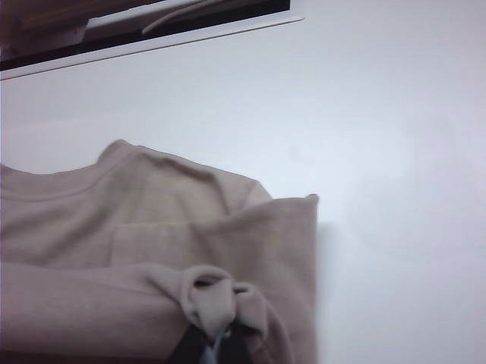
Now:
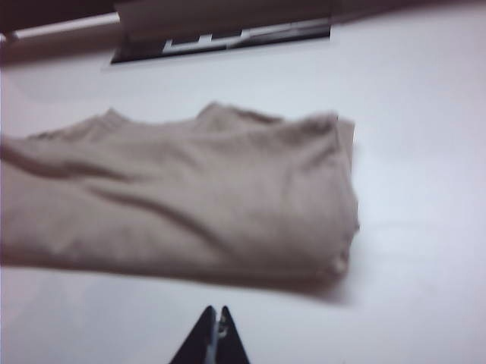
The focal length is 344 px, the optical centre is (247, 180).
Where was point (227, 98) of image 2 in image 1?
[140, 126]
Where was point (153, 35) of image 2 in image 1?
[47, 17]
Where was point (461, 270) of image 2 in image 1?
out of view
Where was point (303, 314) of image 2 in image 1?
out of view
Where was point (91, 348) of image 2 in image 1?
out of view
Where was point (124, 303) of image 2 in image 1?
out of view
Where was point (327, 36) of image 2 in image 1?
[286, 8]
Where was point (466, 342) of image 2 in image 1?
out of view
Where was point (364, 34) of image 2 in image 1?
[343, 0]
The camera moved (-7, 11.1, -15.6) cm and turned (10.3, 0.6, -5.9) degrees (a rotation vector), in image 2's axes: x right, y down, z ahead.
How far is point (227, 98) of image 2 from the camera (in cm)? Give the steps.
Match in image 1: (140, 126)
Lens distortion: small
Without the rotation = (140, 126) rotated by (-10.3, -0.6, 5.9) degrees = (141, 177)
Parallax in x = 141 - 227 = -86 px
Pixels from centre = 141 - 247 = -106 px
Depth = (focal length * move right - pixels from centre * move ahead) / parallax = (344 * (-7) - (-106) * (-15.6)) / (-86) = (-2408 - 1653.6) / (-86) = -4061.6 / (-86) = 47.2 cm
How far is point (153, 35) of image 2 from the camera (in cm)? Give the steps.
Match in image 1: (47, 17)
Lens distortion: small
Without the rotation = (47, 17) rotated by (-10.3, -0.6, 5.9) degrees = (70, 69)
Parallax in x = 70 - 153 = -83 px
Pixels from centre = 70 - 247 = -177 px
Depth = (focal length * move right - pixels from centre * move ahead) / parallax = (344 * (-7) - (-177) * (-15.6)) / (-83) = (-2408 - 2761.2) / (-83) = -5169.2 / (-83) = 62.3 cm
